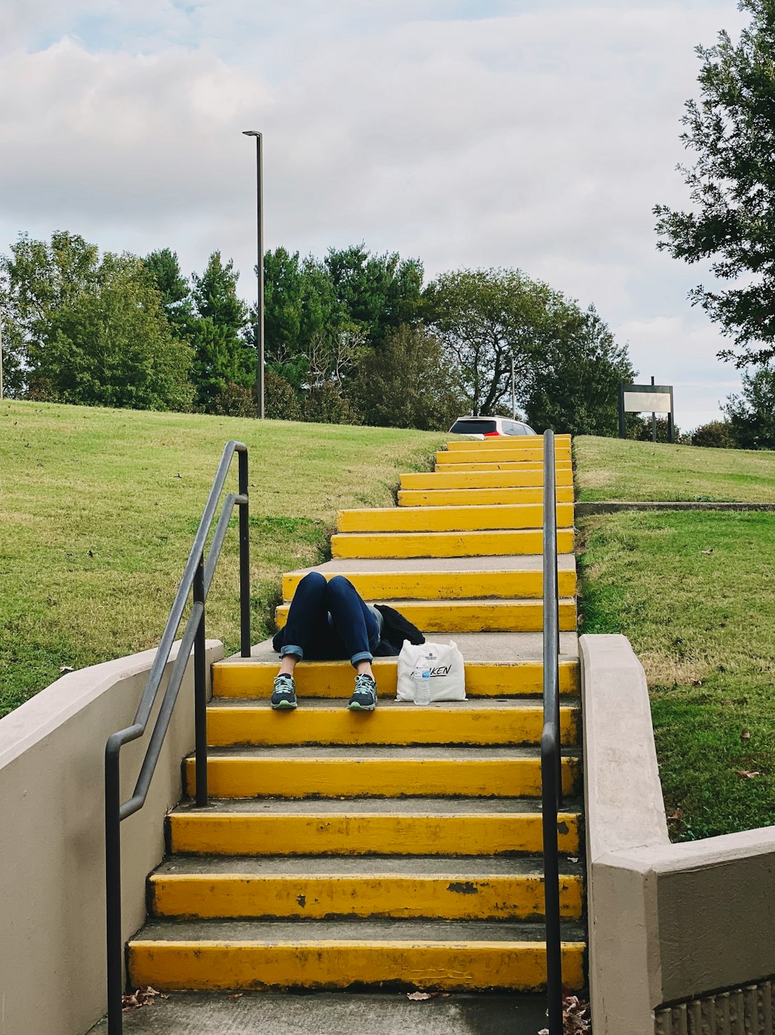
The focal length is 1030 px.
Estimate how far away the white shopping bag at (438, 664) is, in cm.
494.5
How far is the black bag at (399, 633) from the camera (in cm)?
534.4
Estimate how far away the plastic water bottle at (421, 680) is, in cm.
491.0
